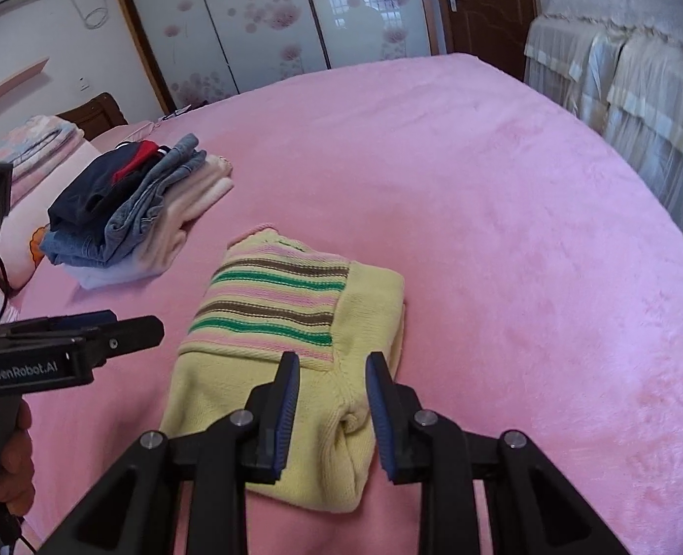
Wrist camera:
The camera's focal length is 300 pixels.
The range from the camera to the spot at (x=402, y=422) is 7.8 centimetres.
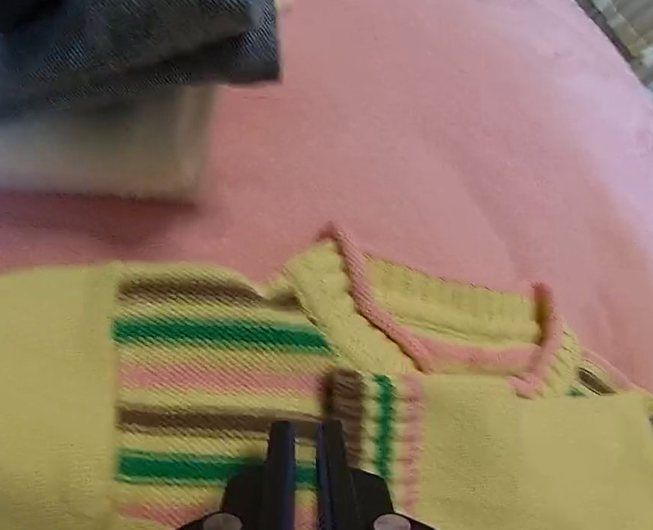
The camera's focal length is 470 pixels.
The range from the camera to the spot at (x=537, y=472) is 16.1 centimetres.
